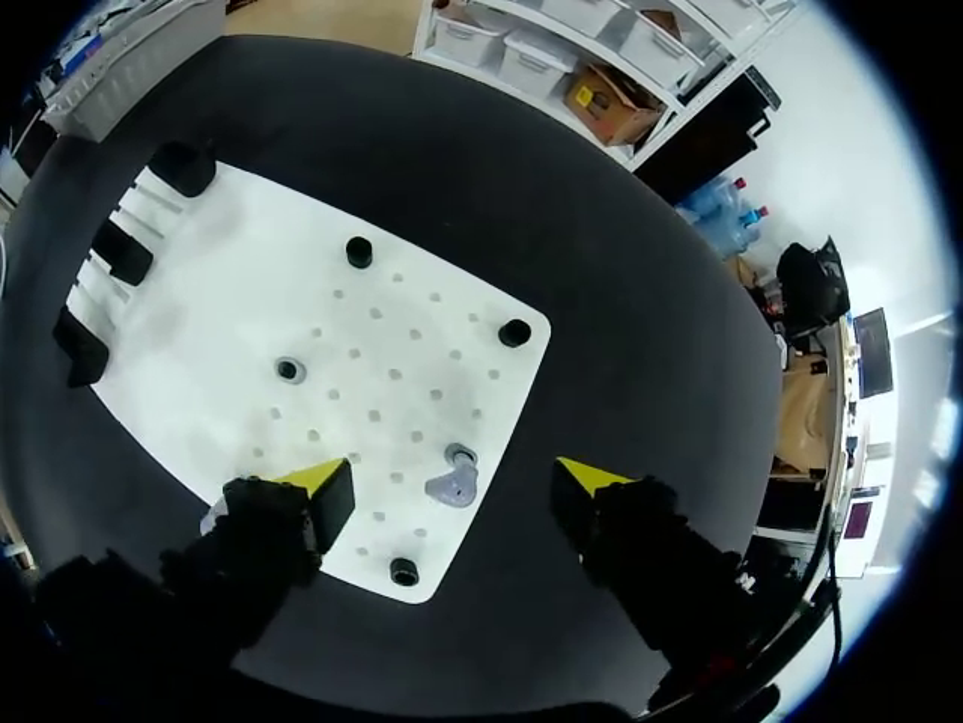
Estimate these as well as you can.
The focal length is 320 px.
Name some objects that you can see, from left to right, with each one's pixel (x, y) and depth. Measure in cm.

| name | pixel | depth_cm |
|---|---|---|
| white perforated board | [273, 330] | 12.3 |
| gray round nut | [289, 369] | 11.5 |
| gray plastic peg | [456, 488] | 10.3 |
| cardboard box | [617, 110] | 91.6 |

